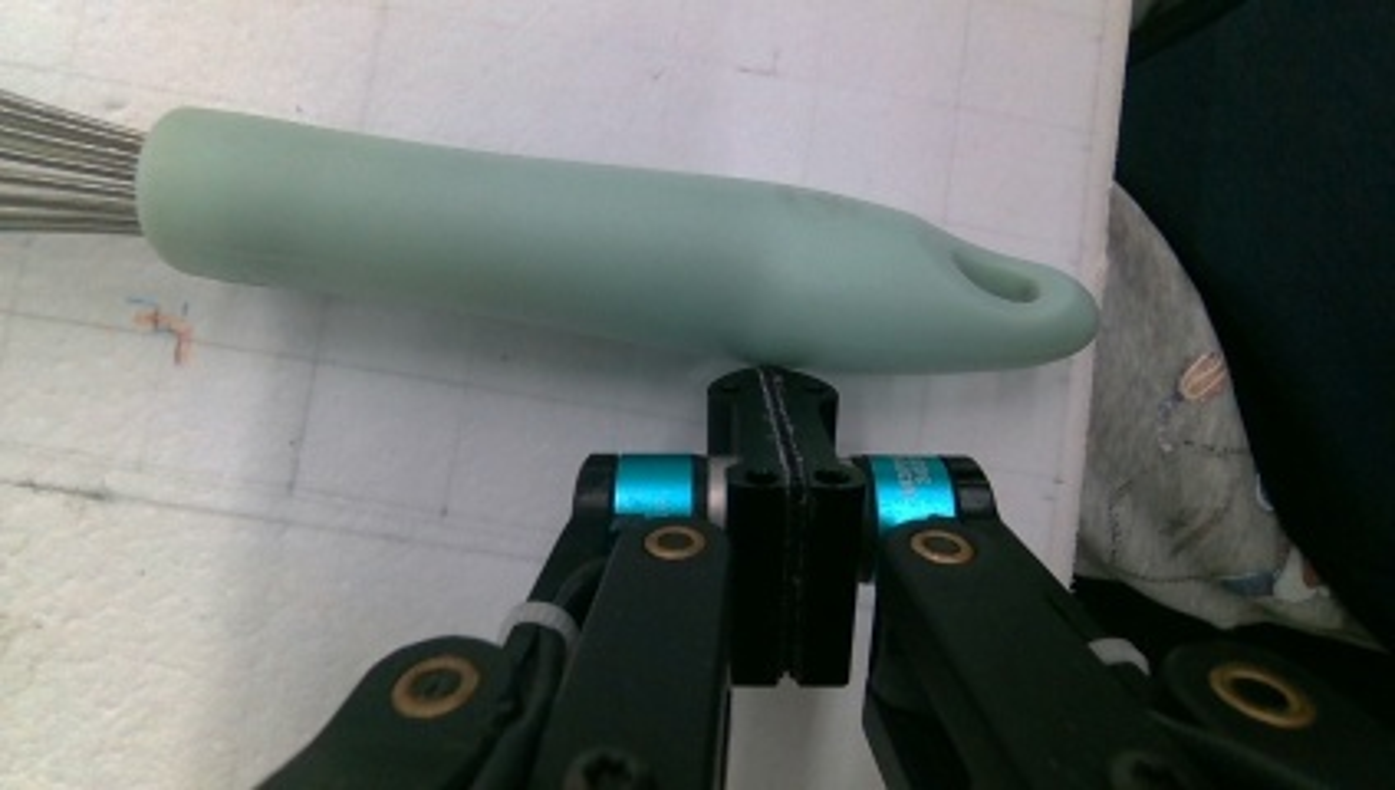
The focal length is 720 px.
Any idea how wide the whisk handle at (560, 248) is? Answer: 0.024 metres.
the depth at the whisk handle at (560, 248)? Answer: 0.098 metres.
how big is the whisk handle at (560, 248) lengthwise Answer: 0.128 metres.
